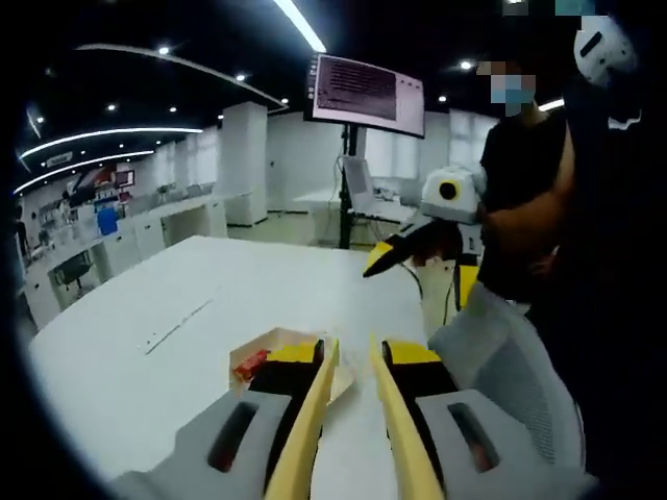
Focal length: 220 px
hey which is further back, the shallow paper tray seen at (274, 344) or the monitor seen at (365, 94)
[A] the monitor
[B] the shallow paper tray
[A] the monitor
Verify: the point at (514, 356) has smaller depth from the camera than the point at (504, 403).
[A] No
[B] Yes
[A] No
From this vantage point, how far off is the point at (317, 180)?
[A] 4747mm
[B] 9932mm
[A] 4747mm
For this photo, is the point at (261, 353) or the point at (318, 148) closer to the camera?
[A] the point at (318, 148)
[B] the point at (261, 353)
[B] the point at (261, 353)
